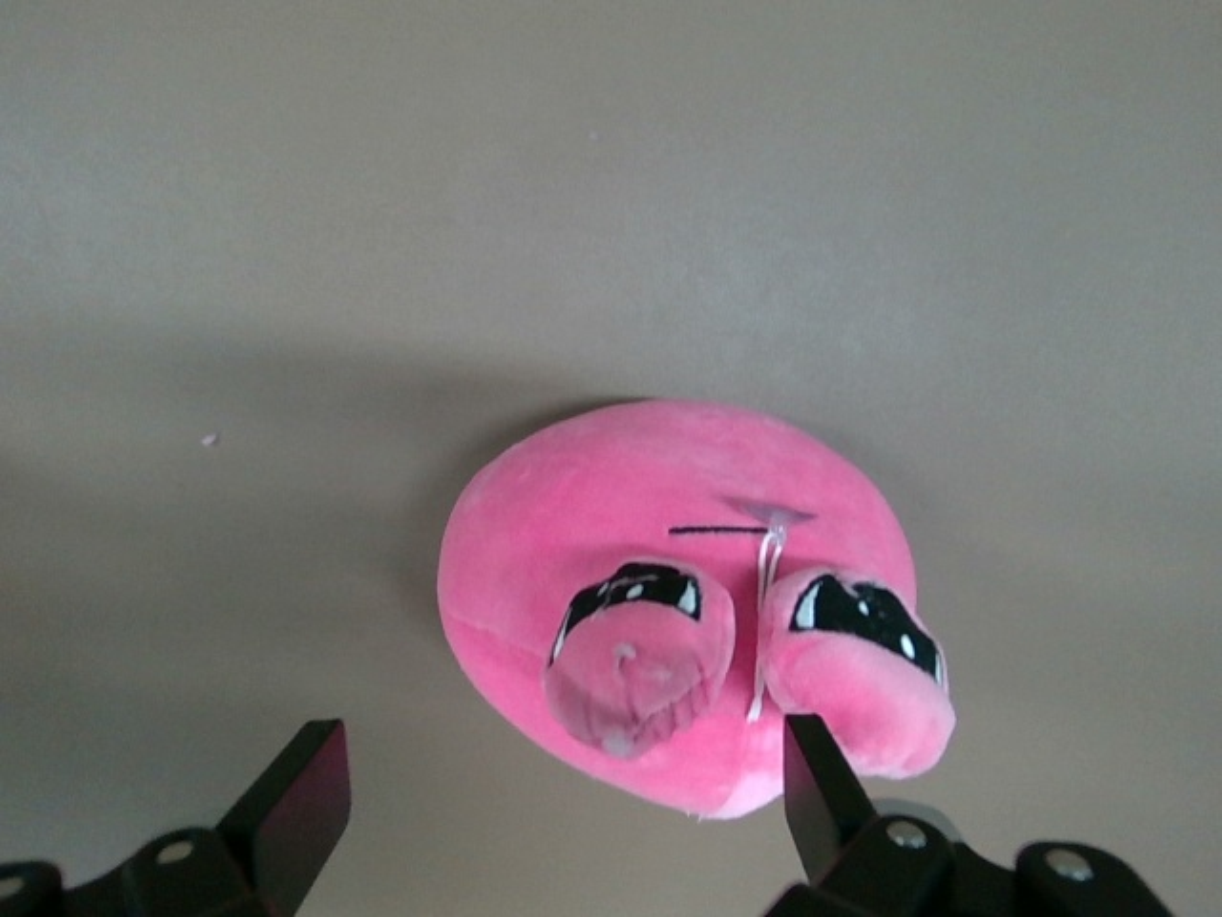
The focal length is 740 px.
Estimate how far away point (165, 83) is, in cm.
32.2
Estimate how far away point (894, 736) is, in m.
0.184
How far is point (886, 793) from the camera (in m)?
0.394
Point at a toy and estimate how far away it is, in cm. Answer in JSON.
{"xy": [673, 574], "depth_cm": 20.6}
